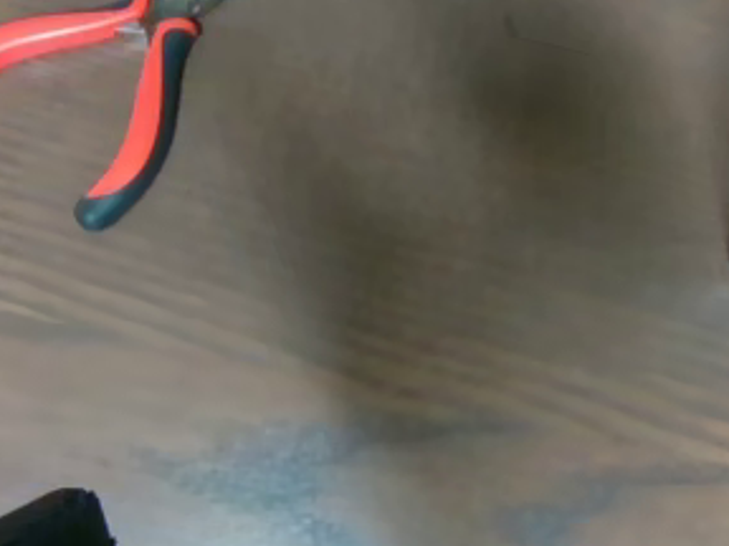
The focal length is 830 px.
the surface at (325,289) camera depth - 12 inches
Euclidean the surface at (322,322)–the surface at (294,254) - 1 inch
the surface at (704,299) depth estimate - 11 inches
